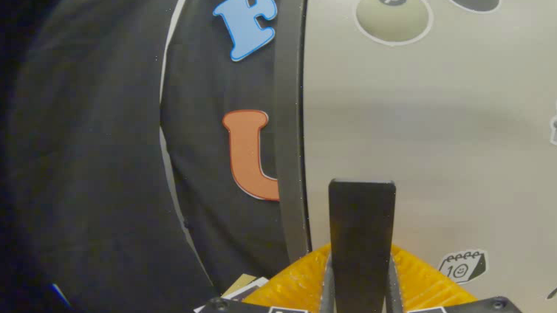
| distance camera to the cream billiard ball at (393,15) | 125 millimetres |
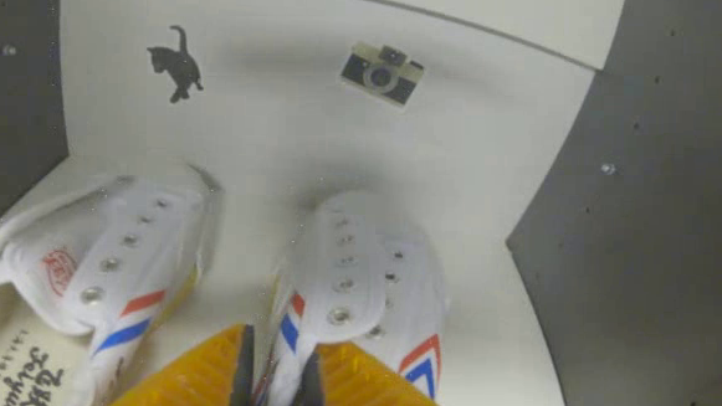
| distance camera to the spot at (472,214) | 291 millimetres |
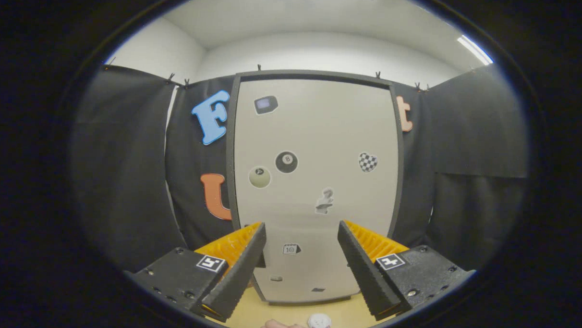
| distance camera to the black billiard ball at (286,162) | 322 millimetres |
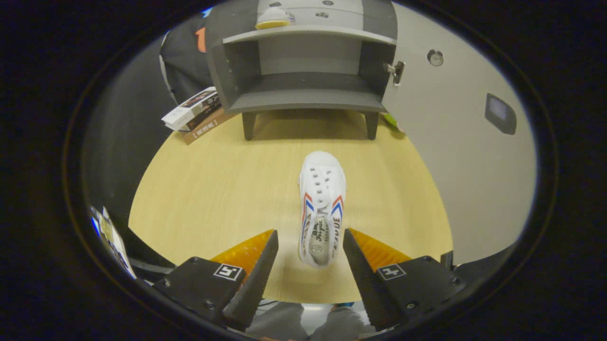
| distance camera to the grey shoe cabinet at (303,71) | 449 millimetres |
